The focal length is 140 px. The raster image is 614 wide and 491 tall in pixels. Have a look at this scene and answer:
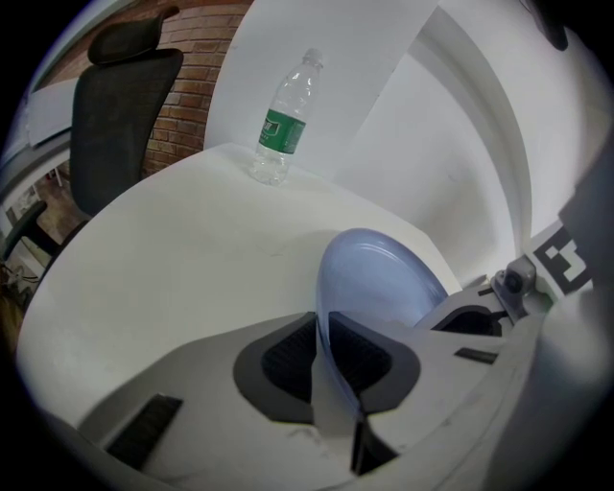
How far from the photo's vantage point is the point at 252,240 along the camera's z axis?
0.15 metres

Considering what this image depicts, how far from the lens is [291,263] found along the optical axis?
0.15 metres

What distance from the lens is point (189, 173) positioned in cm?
17.4

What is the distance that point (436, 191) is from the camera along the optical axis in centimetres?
41.0

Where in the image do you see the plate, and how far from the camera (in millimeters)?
(379, 279), 186 millimeters

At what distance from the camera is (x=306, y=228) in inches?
8.02

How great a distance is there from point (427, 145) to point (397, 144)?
106 millimetres

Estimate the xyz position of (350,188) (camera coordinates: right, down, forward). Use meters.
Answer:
(0.119, -0.167, 0.421)

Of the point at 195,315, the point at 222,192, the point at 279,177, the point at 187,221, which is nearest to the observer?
the point at 195,315

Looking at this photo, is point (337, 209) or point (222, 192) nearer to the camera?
point (222, 192)

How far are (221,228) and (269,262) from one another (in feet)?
0.21

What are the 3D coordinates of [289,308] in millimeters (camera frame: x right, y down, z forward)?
(-20, 57, 117)

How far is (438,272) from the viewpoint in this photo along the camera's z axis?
32.3cm

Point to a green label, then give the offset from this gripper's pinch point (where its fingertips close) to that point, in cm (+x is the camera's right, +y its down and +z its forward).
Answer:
(283, 120), offset (-4.9, -22.8, 5.8)

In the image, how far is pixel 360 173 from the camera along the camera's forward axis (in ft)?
1.27

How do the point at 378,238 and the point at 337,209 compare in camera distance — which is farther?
the point at 337,209

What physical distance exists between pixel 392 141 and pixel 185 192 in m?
0.47

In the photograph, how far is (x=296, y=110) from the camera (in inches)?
6.60

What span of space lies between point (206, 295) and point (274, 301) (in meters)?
0.06

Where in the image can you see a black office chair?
(120,106)
